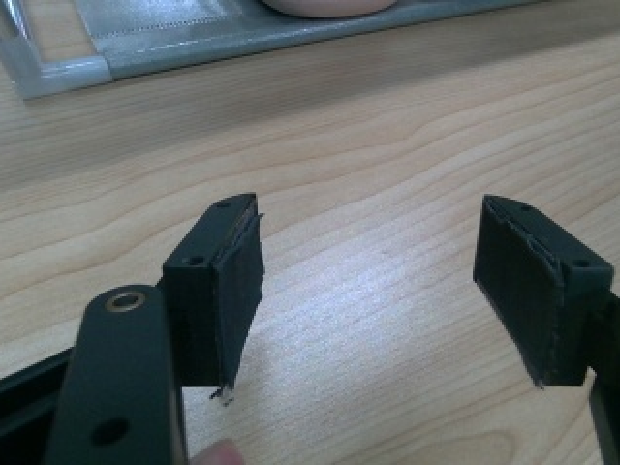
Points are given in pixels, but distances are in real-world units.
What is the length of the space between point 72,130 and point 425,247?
149mm

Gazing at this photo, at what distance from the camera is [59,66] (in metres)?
0.180

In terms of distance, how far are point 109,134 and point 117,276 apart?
0.211 feet

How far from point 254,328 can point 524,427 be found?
0.095m

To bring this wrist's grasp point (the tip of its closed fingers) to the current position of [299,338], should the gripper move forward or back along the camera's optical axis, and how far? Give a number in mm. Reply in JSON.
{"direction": "forward", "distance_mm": 29}

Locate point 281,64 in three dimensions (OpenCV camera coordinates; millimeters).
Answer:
(-14, -84, 211)

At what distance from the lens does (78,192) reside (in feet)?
0.530

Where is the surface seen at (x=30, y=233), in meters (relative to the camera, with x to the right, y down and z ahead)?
(-0.095, 0.000, 0.151)

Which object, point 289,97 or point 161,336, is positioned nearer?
point 161,336

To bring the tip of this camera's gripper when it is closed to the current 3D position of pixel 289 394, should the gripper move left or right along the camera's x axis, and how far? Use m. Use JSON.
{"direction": "left", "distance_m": 0.025}

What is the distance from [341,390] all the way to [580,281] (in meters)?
0.085

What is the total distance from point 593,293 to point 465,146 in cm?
13.9

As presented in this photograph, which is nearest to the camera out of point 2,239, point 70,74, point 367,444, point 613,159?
point 367,444

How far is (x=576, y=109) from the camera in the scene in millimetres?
223

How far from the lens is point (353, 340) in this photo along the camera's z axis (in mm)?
143

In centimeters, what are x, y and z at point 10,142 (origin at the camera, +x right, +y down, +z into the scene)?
(-11.4, -3.5, 17.0)

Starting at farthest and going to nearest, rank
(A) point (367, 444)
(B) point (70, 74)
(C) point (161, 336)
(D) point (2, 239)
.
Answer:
(B) point (70, 74), (D) point (2, 239), (A) point (367, 444), (C) point (161, 336)

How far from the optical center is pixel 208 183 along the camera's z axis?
0.170 metres

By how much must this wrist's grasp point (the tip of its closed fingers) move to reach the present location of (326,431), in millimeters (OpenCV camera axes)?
(-13, 53, 15)

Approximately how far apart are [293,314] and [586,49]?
0.850 ft

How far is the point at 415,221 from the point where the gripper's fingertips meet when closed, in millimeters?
65

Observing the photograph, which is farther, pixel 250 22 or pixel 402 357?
pixel 250 22

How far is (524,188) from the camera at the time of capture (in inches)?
7.37

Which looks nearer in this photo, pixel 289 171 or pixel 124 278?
pixel 124 278

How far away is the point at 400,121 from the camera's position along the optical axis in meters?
0.201

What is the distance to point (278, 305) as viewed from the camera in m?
0.147

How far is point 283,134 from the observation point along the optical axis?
0.188 meters
